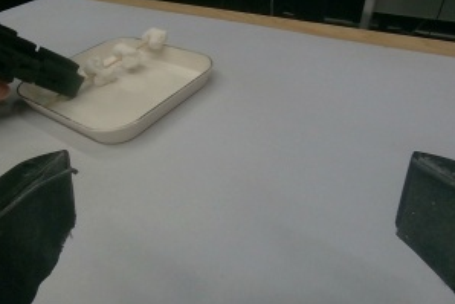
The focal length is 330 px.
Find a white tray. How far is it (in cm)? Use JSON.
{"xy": [112, 110], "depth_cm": 30.1}
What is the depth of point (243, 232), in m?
0.193
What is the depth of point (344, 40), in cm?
39.3
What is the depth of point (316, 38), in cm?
40.1
